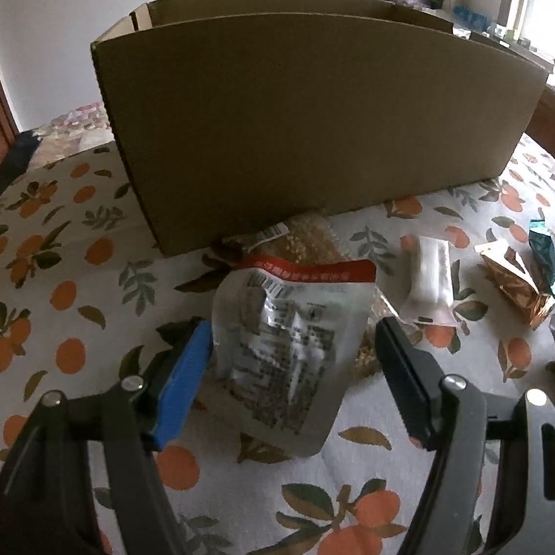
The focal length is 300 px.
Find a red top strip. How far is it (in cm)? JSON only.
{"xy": [314, 272], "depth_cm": 12.2}
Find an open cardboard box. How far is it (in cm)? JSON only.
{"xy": [317, 116], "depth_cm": 12.5}
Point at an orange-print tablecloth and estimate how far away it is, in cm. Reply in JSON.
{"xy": [67, 293], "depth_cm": 14.0}
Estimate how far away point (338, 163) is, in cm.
15.5
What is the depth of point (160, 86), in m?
0.089
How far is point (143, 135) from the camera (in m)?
0.101
